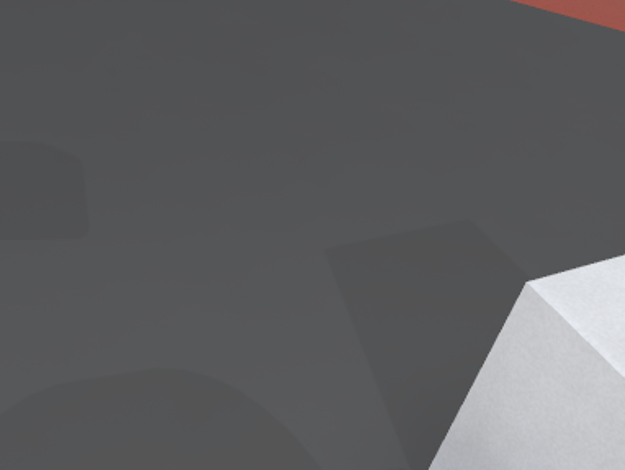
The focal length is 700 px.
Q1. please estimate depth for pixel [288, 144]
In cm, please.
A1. ~31 cm.

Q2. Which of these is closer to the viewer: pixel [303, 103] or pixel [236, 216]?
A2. Pixel [236, 216].

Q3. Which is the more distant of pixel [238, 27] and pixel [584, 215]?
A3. Pixel [238, 27].

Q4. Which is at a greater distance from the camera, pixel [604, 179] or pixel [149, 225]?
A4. Pixel [604, 179].

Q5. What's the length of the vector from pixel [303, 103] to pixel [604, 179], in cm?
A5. ~15 cm.

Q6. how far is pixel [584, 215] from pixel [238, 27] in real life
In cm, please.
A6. ~21 cm.

